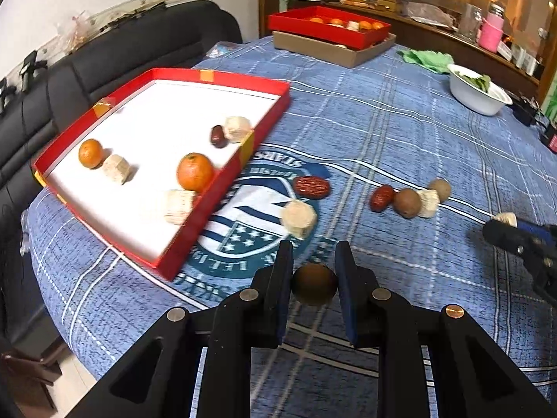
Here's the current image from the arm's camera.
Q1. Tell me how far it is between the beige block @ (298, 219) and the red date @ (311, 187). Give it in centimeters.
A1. 3.3cm or so.

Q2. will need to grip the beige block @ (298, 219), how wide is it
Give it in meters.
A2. Around 0.027m across.

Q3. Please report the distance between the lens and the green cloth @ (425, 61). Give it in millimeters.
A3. Close to 493mm.

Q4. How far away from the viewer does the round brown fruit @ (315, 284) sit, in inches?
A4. 4.0in.

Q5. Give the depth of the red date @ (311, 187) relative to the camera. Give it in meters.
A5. 0.195m, roughly.

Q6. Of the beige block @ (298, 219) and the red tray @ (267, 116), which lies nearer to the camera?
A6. Should be the beige block.

